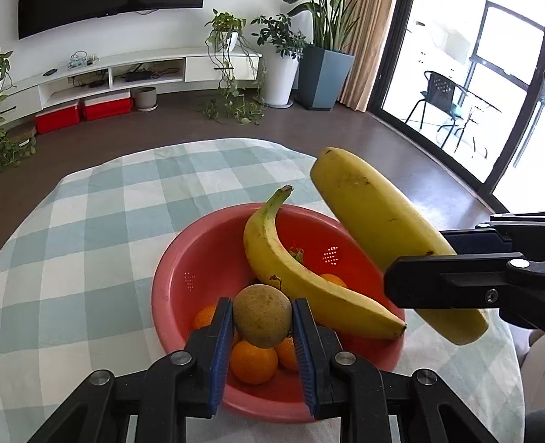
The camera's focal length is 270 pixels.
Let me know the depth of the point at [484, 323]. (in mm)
87 mm, roughly.
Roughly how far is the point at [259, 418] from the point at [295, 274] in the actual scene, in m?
Around 0.111 m.
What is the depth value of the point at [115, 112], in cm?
I'd say 156.8 cm.
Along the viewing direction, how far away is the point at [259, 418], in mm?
Estimated at 126 mm.
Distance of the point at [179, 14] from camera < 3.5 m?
yes
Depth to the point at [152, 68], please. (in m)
Approximately 1.615 m.
